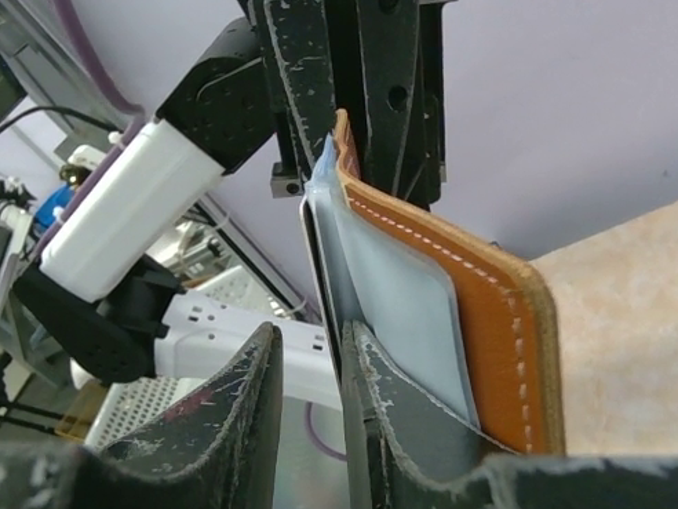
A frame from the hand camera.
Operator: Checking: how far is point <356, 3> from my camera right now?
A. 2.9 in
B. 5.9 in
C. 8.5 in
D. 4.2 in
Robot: C
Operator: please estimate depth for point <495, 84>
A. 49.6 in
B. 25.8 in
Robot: B
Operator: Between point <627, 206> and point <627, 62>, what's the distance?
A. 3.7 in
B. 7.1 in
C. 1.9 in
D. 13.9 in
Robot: B
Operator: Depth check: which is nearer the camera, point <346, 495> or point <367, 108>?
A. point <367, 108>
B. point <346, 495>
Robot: A
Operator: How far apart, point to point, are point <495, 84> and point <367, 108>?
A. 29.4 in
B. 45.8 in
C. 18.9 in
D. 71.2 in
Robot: C
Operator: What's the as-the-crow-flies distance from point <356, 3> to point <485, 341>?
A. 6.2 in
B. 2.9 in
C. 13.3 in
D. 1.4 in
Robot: A
